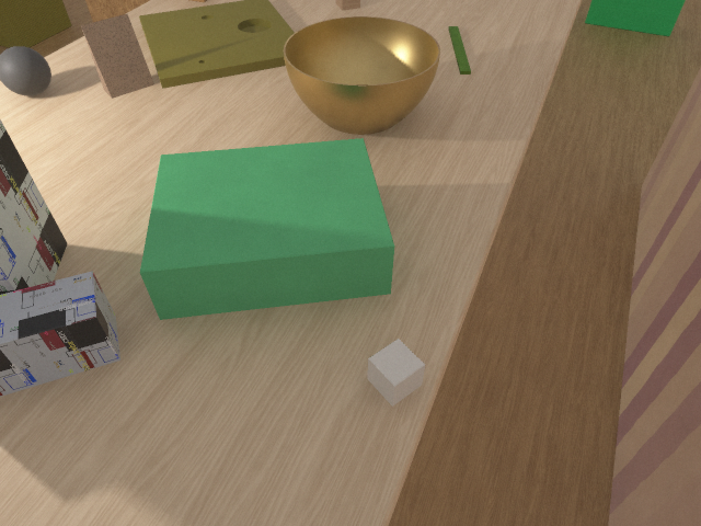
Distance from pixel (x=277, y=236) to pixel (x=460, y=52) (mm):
477 millimeters
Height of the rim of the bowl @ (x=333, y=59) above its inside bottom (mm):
70 millimeters
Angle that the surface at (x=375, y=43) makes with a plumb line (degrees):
18°
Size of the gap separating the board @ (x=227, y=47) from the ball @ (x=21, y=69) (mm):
122 millimeters
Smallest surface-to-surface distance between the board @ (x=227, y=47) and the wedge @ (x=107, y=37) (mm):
8 millimeters
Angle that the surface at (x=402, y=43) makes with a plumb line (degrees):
14°
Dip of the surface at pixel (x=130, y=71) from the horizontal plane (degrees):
72°
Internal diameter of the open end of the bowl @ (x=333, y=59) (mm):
166 millimeters
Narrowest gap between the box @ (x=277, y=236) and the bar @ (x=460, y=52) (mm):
271 millimeters
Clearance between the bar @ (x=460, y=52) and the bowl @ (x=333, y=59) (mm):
93 millimeters
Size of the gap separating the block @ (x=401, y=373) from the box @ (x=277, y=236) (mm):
62 millimeters
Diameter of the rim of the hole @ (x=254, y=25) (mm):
50 millimeters
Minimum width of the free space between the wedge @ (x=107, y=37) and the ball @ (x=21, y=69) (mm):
57 millimeters
